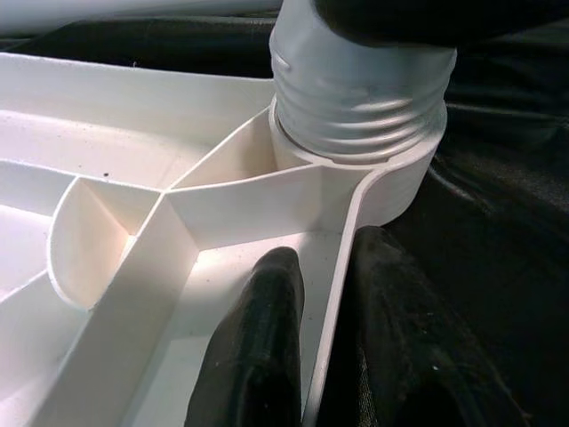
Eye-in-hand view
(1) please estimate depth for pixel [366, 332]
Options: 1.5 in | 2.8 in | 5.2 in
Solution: 2.8 in
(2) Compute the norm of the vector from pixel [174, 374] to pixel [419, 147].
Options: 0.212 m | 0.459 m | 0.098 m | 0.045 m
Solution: 0.098 m
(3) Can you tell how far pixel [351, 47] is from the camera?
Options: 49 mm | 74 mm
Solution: 74 mm
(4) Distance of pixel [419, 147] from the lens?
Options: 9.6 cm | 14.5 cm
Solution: 9.6 cm
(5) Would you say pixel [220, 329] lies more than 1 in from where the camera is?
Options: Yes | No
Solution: Yes
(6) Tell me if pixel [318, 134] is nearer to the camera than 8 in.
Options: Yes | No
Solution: Yes
